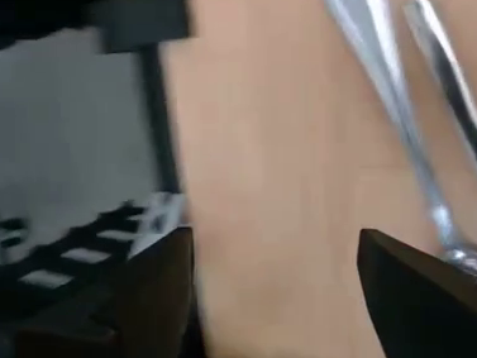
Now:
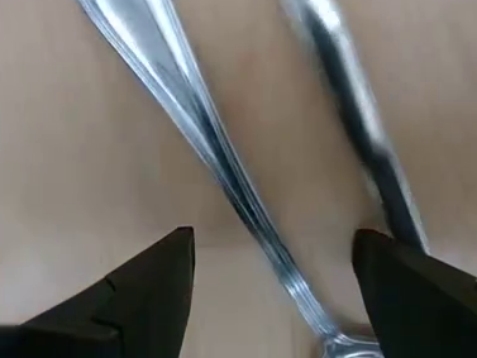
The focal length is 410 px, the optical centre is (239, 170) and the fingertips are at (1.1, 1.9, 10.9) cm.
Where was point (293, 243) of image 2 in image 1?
[438, 174]
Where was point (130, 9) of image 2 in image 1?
[356, 6]
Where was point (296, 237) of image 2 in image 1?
[441, 170]
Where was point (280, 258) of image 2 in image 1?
[426, 183]
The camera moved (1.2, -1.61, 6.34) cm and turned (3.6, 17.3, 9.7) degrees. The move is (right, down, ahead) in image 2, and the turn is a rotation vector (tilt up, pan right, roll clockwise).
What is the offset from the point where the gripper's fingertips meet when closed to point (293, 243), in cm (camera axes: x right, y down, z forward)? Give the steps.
Same point in image 1: (438, 174)
Lens distortion: small
Without the rotation = (438, 174) rotated by (-3.6, -17.3, -9.7) degrees = (302, 178)
Disparity in y = 178 − 243 = -65 px
Pixels from centre = 178 − 170 = 8 px
Depth = (focal length × move down − pixels from centre × move ahead) / disparity = (410 × (-1.61) − 8 × 6.34) / (-65) = (-660.1 − 50.72) / (-65) = -710.82 / (-65) = 10.9 cm
Right of the camera = (x − centre x) × depth / focal length = (293 − 239) × 10.9 / 410 = 1.4 cm
Down from the camera = (y − centre y) × depth / focal length = (243 − 170) × 10.9 / 410 = 1.9 cm
Offset = (right, down, depth) − fingertips = (1.4, 1.9, 10.9) − (1.1, 1.9, 10.9) = (0.3, 0.0, 0.0) cm
Is that point where the fingertips would close? yes
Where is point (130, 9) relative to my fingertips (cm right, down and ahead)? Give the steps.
Same point in image 1: (356, 6)
Lens distortion: small
Without the rotation = (356, 6) rotated by (-3.6, -17.3, -9.7) degrees = (203, 33)
Disparity in x = 203 − 130 = 73 px
Pixels from centre = 203 − 239 = -36 px
Depth = (focal length × move right − pixels from centre × move ahead) / disparity = (410 × 1.2 − (-36) × 6.34) / 73 = (492 − (-228.24)) / 73 = 720.24 / 73 = 9.9 cm
Right of the camera = (x − centre x) × depth / focal length = (130 − 239) × 9.9 / 410 = -2.6 cm
Down from the camera = (y − centre y) × depth / focal length = (9 − 170) × 9.9 / 410 = -3.9 cm
Offset = (right, down, depth) − fingertips = (-2.6, -3.9, 9.9) − (1.1, 1.9, 10.9) = (-3.7, -5.8, -1.0) cm
Is that point where the fingertips would close? no
